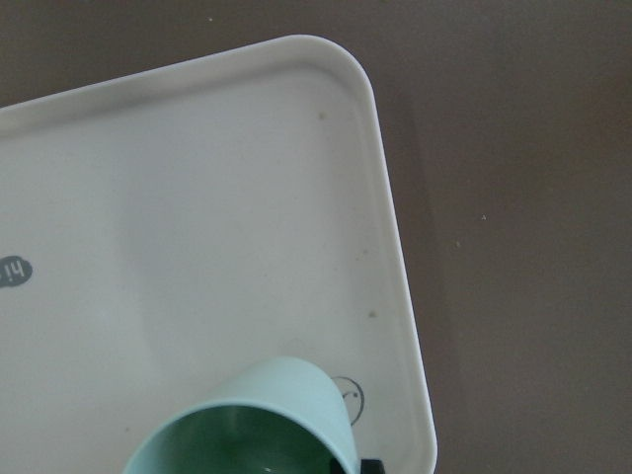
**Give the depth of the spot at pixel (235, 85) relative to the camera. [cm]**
22.0 centimeters

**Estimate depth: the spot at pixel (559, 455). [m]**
0.208 meters

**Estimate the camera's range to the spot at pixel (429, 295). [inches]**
8.4 inches

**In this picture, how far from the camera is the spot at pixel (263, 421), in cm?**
21.5 centimeters

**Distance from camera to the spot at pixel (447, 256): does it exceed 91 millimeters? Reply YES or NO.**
YES

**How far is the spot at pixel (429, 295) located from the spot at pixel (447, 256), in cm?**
2.0 centimeters

